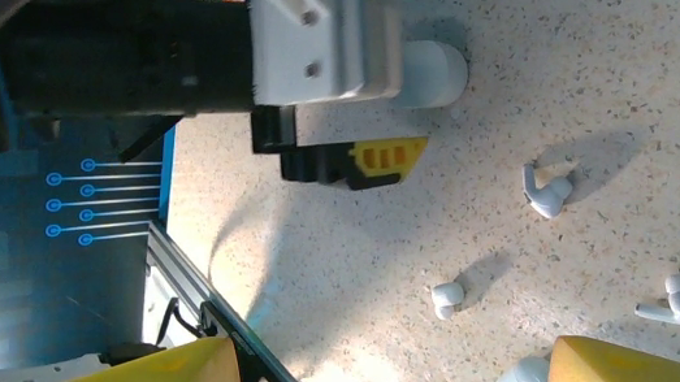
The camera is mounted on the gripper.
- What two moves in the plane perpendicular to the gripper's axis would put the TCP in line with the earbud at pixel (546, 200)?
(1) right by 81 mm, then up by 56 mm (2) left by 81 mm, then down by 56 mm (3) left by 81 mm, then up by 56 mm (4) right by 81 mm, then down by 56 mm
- (4) right by 81 mm, then down by 56 mm
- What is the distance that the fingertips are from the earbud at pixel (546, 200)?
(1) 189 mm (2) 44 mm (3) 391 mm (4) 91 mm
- (1) 189 mm
